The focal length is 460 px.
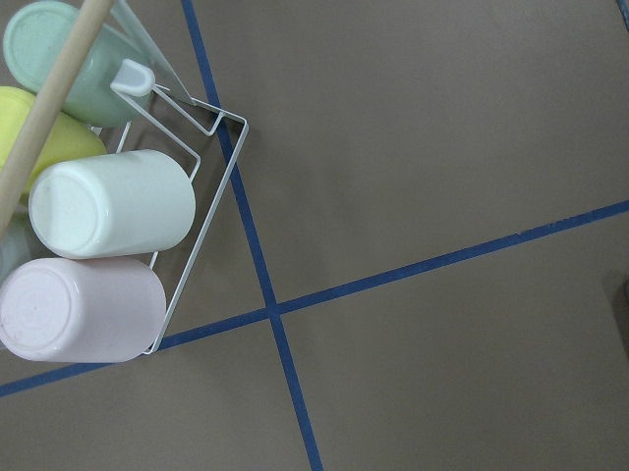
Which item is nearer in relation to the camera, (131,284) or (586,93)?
(131,284)

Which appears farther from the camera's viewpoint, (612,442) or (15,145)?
(612,442)

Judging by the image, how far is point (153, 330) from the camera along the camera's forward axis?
0.322 metres

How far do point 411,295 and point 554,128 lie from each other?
0.682 ft

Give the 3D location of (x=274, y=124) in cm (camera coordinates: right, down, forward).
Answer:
(-3.8, -10.8, 43.2)

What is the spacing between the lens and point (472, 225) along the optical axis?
0.420m

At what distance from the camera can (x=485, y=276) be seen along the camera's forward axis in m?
0.415

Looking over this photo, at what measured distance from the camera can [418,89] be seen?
1.421 ft

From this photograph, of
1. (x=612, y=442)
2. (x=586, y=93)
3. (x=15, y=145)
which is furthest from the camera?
(x=586, y=93)

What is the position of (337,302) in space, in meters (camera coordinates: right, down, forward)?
(0.020, 0.059, 0.415)

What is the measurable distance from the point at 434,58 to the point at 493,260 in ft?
0.653

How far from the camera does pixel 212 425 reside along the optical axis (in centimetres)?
40.6

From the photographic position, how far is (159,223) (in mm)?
307

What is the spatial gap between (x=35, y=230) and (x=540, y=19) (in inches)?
18.35

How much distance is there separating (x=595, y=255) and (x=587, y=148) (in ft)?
0.328

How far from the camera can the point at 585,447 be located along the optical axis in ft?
1.307

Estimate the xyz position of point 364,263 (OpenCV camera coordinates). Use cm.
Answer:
(4.5, 2.3, 41.8)

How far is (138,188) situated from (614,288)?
1.342 feet

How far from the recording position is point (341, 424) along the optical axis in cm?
40.4

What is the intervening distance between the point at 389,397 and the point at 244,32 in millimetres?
368

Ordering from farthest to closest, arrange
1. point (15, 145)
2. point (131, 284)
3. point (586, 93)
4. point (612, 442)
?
point (586, 93) → point (612, 442) → point (131, 284) → point (15, 145)

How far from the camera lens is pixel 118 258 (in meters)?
0.310
